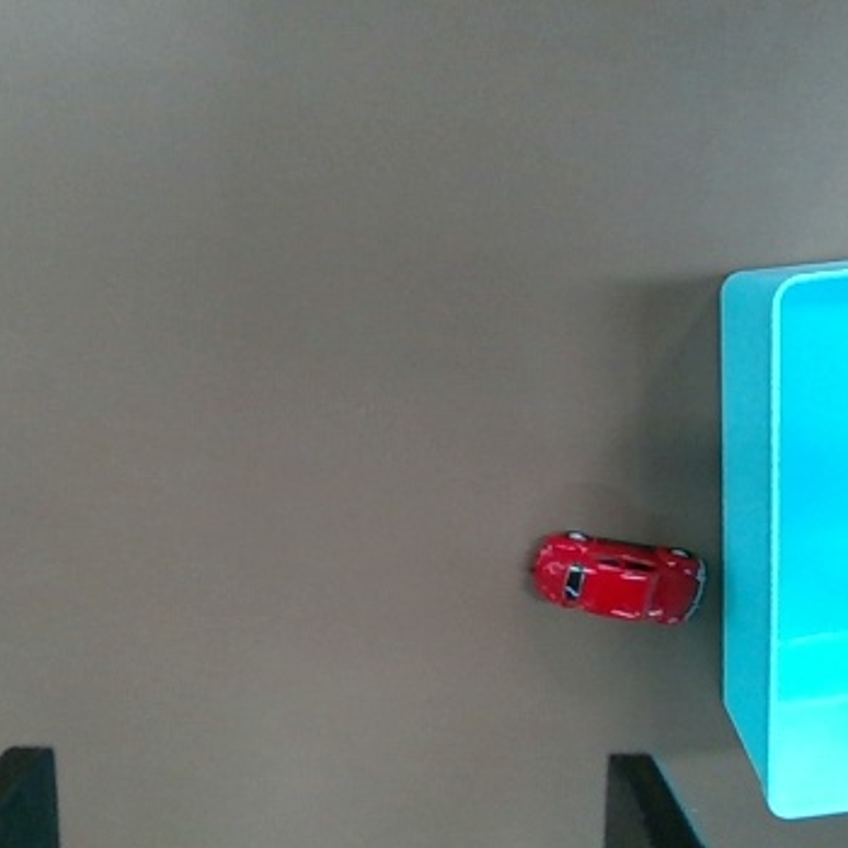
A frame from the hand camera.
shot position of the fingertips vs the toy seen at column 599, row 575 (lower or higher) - Lower.
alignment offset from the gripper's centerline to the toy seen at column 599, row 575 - Right: 131 millimetres, down: 70 millimetres.
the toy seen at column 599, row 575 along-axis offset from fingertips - 385 millimetres.
